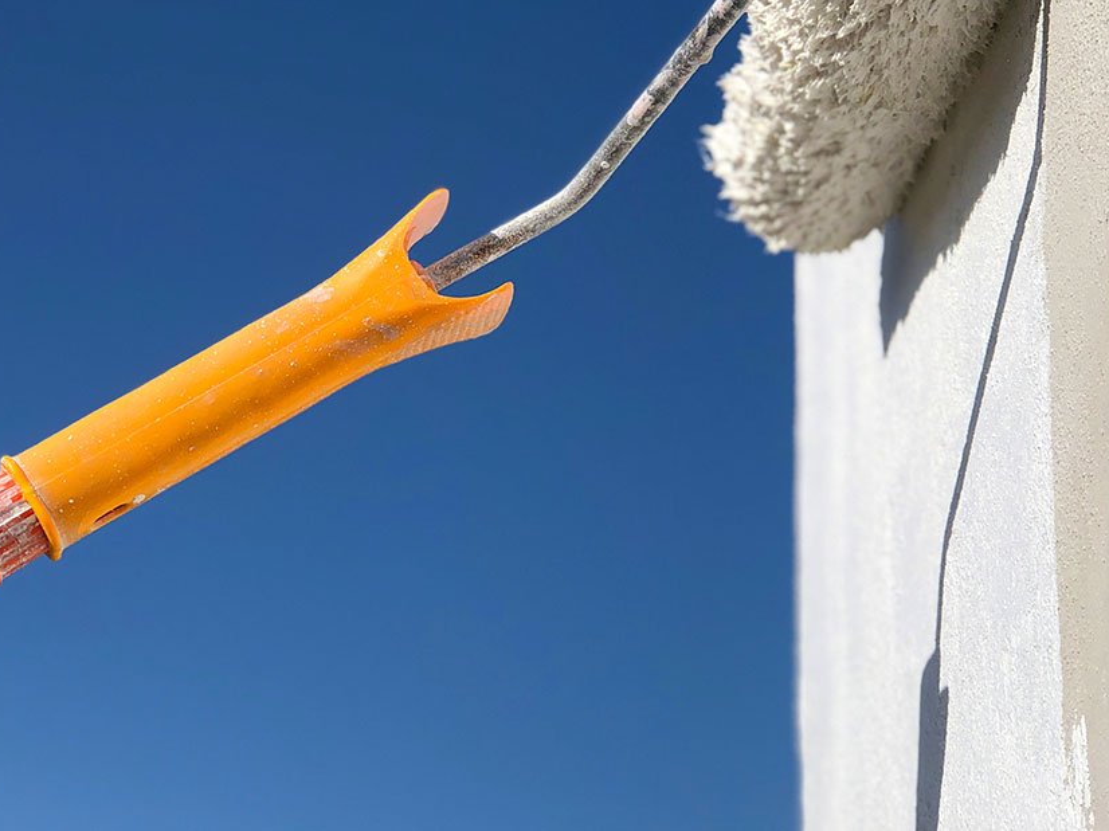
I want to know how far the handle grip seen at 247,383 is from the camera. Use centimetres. 51 cm, roughly.
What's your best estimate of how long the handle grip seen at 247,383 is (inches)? Around 5 in, longest side.
